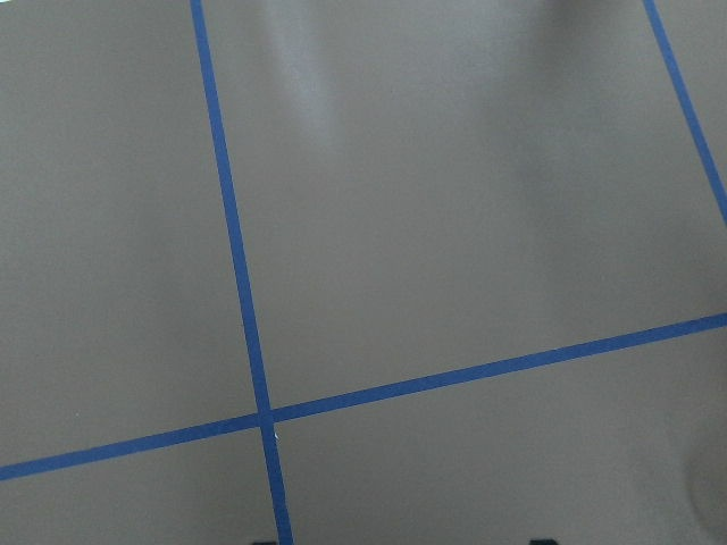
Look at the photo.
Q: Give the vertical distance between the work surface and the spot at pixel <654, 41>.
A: 0.0 cm.
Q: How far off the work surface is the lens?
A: 41.7 cm.
